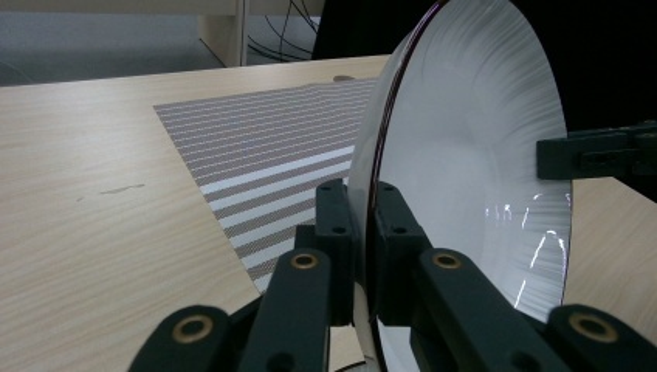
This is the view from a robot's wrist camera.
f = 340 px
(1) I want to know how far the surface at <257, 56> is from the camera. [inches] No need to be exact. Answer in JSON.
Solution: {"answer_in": 79}
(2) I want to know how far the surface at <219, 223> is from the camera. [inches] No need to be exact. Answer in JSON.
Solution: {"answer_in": 12}
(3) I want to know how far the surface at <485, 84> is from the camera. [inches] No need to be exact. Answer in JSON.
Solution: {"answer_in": 7}
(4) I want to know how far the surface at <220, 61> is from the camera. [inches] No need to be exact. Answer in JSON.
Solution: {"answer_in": 75}
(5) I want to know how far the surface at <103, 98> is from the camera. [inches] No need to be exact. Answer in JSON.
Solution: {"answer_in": 15}
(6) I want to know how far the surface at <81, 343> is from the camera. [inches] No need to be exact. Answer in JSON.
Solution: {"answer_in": 8}
